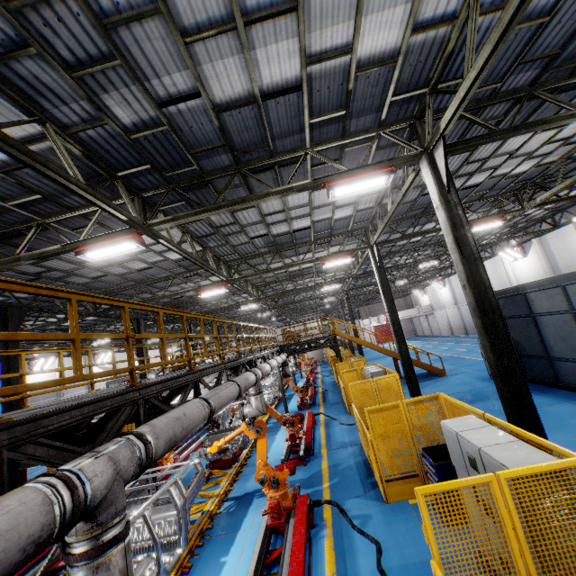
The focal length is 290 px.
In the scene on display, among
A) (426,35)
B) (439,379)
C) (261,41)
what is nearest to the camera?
(261,41)

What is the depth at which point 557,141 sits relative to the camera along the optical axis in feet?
33.8

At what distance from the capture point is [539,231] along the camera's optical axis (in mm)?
21250

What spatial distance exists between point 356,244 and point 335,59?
1287 cm

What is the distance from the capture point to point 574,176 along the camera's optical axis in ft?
37.3

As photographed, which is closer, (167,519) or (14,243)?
(167,519)

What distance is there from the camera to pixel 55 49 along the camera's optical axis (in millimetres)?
4215

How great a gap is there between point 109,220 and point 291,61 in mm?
7064

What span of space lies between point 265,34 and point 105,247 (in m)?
5.92

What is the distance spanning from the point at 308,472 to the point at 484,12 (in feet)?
40.2

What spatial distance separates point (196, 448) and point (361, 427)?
9.73 m

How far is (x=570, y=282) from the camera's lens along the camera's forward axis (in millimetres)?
10344

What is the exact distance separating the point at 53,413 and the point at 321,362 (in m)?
45.1

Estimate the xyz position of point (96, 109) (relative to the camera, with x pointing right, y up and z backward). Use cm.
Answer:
(-344, 322, -518)

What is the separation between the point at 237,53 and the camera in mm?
4848

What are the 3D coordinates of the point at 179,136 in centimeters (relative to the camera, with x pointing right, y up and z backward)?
(-236, 330, -626)

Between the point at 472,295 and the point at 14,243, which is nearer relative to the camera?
the point at 472,295

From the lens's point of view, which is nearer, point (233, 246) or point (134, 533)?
point (134, 533)

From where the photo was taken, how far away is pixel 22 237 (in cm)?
879

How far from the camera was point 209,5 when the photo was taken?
13.5 feet

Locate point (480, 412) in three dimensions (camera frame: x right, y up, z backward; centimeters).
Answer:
(368, -239, -552)

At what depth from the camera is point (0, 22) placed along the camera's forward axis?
149 inches

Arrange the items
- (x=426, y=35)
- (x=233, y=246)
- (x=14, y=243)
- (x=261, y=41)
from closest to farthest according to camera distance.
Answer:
(x=261, y=41) → (x=426, y=35) → (x=14, y=243) → (x=233, y=246)
